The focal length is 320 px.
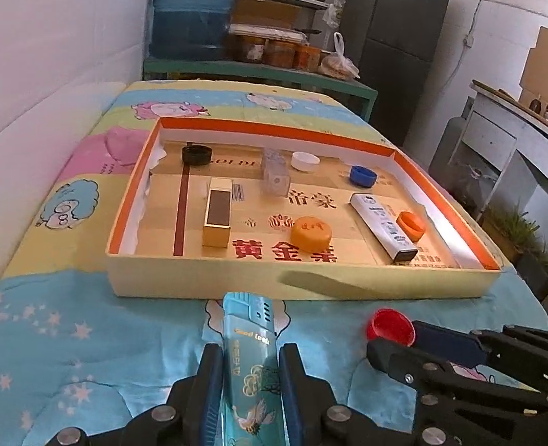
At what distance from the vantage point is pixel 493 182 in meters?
1.238

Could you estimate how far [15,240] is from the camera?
0.181 metres

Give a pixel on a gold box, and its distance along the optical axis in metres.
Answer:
(215, 216), 0.209 metres

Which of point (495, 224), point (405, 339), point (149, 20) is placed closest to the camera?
point (405, 339)

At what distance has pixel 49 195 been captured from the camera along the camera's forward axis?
232 mm

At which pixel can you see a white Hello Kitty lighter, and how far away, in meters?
[384, 227], 0.257 meters

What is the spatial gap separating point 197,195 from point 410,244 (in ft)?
0.592

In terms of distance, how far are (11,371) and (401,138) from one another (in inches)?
99.27

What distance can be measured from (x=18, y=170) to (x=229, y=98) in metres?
0.436

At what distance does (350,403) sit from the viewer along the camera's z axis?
13.6 centimetres

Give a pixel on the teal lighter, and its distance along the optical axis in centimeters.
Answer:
(254,401), 10.1 centimeters

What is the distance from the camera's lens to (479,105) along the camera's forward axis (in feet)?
3.900

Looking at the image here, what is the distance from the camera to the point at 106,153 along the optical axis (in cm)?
30.1

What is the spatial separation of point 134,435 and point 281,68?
1.110 meters

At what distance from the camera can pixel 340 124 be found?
0.554 meters

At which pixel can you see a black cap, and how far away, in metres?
(197, 155), 0.296 metres

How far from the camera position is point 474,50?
64.22 inches

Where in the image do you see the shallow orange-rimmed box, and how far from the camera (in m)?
[359,285], 0.189 m

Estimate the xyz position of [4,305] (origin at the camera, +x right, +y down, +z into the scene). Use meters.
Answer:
(-0.163, 0.043, 0.133)

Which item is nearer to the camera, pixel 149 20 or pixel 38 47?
pixel 38 47

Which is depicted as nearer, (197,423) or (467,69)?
(197,423)

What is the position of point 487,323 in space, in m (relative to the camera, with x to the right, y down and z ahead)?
(0.182, 0.076, 0.209)

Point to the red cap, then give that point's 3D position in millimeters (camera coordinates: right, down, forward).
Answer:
(389, 326), at (74, 63, 180)
